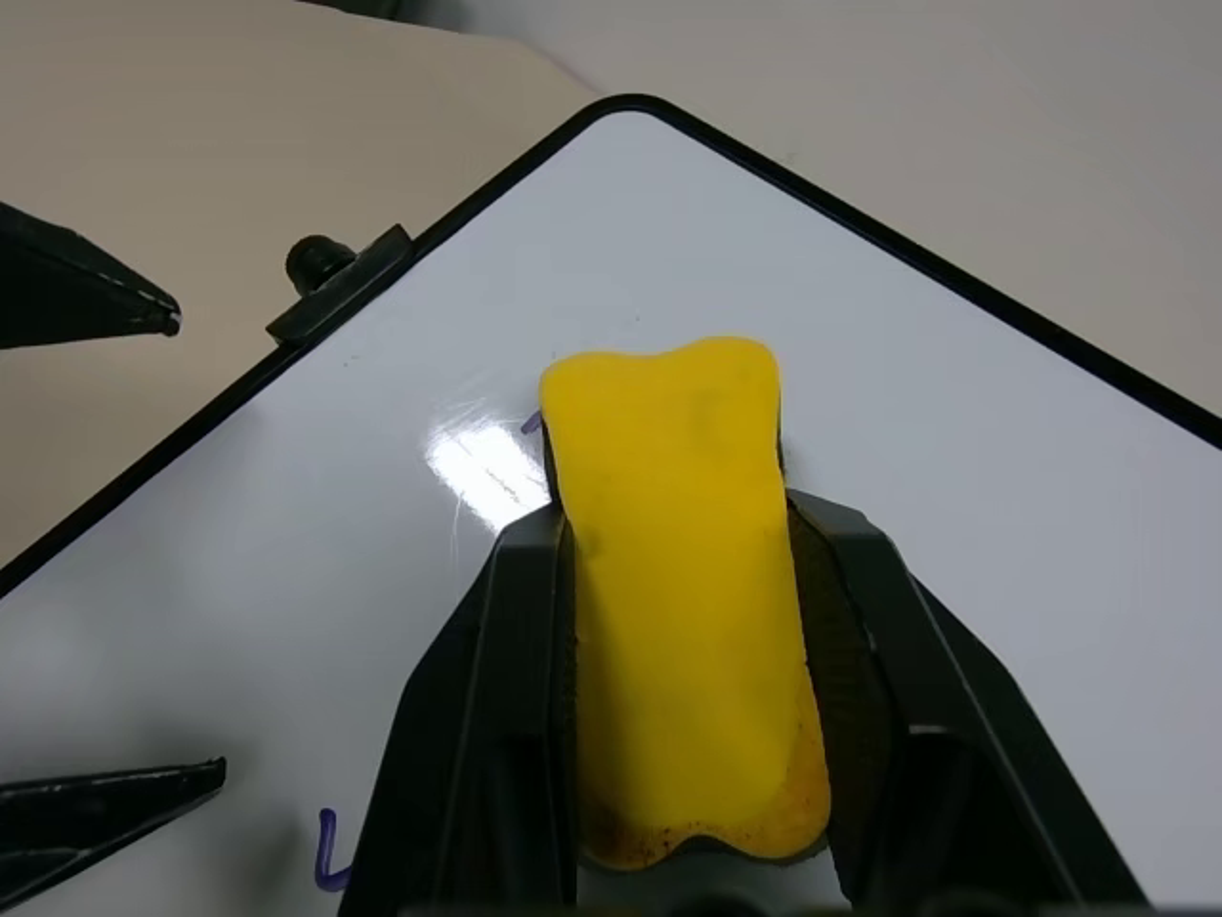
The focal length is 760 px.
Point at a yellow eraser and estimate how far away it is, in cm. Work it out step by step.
Location: (682, 591)
Edges: (663, 352), (708, 835)
Size in pixels = sqrt((708 - 663)**2 + (835 - 352)**2) = 485 px
True size ~ 6.2 cm
Distance from the camera = focal length * true size / size in pixels = 760 * 6.2 / 485 = 9.7 cm
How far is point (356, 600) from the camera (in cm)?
11.8
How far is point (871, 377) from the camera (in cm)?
12.4
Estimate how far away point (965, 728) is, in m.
0.06
